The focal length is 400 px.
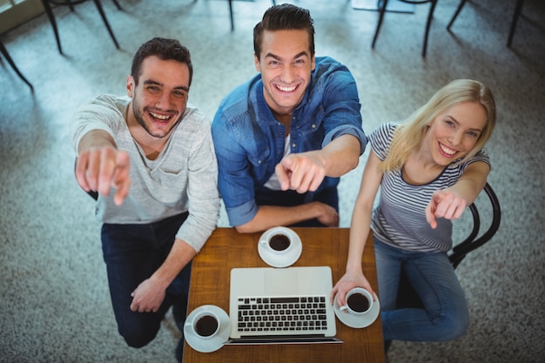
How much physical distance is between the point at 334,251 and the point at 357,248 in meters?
0.08

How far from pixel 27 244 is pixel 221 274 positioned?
149cm

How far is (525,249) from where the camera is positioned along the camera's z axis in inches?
85.4

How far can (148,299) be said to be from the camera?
4.94ft

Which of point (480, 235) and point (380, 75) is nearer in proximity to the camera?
point (480, 235)

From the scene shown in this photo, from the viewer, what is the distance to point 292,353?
1.17 metres

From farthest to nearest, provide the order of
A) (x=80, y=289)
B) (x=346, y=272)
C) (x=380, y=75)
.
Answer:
(x=380, y=75) > (x=80, y=289) > (x=346, y=272)

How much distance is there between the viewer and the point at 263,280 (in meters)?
1.29

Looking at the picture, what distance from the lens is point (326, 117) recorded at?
56.6 inches

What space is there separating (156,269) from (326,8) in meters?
2.73

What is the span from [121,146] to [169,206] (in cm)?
36

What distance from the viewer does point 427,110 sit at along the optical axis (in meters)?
1.44

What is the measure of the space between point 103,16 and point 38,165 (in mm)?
1264

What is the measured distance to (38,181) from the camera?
2.45 m

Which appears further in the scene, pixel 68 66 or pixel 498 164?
pixel 68 66

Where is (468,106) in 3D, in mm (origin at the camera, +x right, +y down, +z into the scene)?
(663, -253, 1354)

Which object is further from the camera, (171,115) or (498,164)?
(498,164)

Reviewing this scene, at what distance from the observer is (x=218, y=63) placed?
3.06m

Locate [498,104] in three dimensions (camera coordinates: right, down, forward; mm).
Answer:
(1557, -528, 2764)

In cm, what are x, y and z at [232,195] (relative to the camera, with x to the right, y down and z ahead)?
(-15, 5, 150)

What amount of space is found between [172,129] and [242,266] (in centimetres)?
56

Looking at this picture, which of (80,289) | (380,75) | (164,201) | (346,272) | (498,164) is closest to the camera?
(346,272)

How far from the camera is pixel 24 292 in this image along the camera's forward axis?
2049mm
